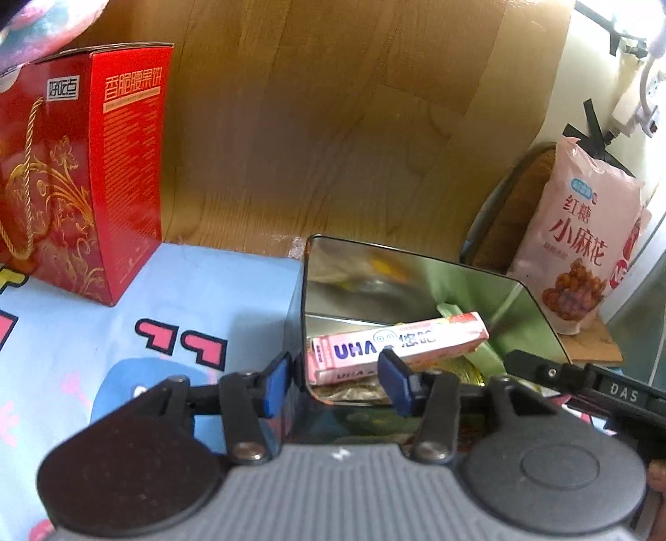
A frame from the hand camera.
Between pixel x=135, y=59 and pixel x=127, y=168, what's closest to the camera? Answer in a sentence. Of pixel x=135, y=59 and pixel x=127, y=168, nearest the camera position is pixel x=135, y=59.
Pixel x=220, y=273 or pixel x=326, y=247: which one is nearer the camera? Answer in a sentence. Of pixel x=220, y=273 and pixel x=326, y=247, the shallower in depth is pixel x=326, y=247.
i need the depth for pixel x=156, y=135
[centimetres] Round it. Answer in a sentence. The camera sees pixel x=156, y=135 at a depth of 20 cm.
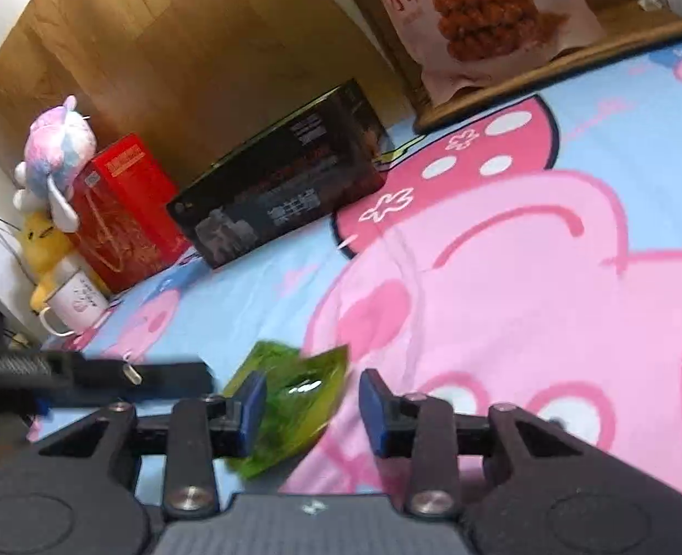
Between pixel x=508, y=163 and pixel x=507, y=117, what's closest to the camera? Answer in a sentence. Of pixel x=508, y=163 and pixel x=507, y=117, nearest the camera position is pixel x=508, y=163.
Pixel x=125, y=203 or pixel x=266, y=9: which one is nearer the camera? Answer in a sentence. Of pixel x=125, y=203 and pixel x=266, y=9, the shallower in depth is pixel x=266, y=9.
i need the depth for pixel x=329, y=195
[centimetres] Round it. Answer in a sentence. The camera sees pixel x=329, y=195 at a depth of 33 cm.
